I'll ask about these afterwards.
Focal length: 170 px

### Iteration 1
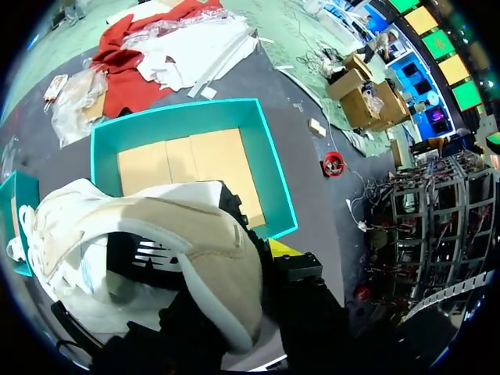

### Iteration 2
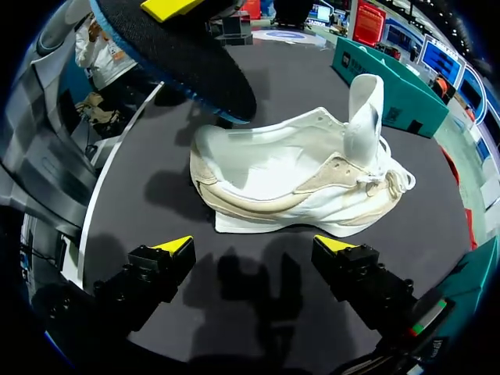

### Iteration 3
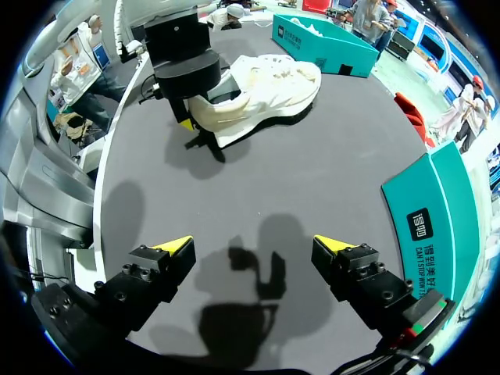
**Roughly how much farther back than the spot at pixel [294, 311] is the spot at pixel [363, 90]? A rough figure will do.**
219 millimeters.

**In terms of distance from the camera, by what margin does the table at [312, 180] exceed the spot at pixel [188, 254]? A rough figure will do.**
189 millimeters.

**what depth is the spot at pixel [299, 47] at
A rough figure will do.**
407 millimeters.

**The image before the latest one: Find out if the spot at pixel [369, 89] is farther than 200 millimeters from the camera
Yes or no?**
No.

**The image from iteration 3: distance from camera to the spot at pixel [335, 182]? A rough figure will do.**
279 millimeters.

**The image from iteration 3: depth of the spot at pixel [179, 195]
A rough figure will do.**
270 millimeters.

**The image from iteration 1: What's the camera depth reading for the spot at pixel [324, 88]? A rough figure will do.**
1986 millimeters.

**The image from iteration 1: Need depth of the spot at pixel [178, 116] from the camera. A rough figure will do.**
306 millimeters.

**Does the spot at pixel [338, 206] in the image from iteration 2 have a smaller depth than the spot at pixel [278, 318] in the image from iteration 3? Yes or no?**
Yes.

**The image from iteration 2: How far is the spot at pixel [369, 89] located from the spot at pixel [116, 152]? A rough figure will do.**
455 millimeters.

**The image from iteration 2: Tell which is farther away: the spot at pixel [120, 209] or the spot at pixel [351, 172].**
The spot at pixel [120, 209].

